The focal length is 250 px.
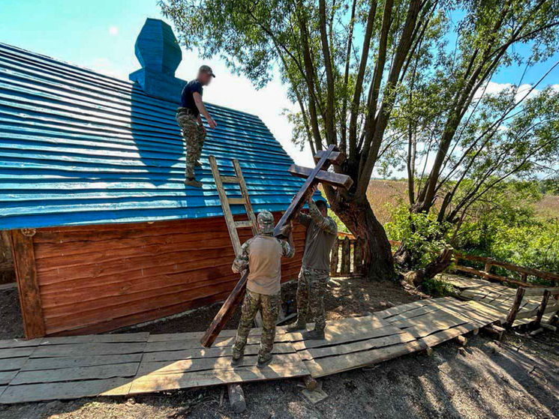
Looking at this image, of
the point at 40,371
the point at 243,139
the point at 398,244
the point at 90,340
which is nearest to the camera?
the point at 40,371

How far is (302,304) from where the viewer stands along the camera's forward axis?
14.9 feet

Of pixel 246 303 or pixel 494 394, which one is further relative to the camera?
pixel 494 394

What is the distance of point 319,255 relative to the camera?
427 centimetres

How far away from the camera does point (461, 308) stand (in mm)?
6657

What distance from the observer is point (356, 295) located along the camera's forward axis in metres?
7.16

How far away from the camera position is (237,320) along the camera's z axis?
5.45 meters

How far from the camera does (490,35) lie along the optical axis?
7.06 m

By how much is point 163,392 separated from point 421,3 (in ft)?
33.7

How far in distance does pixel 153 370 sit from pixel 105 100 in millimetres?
6072

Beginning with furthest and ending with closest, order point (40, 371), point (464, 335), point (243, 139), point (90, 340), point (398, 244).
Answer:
point (398, 244) > point (243, 139) > point (464, 335) > point (90, 340) > point (40, 371)

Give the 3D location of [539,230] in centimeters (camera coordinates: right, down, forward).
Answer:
(1323, 108, 1266)

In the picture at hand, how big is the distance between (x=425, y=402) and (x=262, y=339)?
2.73 meters

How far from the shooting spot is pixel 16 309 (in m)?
5.33

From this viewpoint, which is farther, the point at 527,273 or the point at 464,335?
the point at 527,273

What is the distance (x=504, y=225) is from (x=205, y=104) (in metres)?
14.0

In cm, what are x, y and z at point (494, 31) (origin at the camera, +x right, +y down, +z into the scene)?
(643, -531, 742)

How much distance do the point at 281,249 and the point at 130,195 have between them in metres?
2.98

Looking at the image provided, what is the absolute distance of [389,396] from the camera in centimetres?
384

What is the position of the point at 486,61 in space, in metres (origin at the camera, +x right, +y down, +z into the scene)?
(6.53, -4.69, 7.84)

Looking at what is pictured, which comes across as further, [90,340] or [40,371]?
[90,340]

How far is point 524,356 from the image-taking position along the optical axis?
17.6ft

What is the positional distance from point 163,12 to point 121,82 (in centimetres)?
236
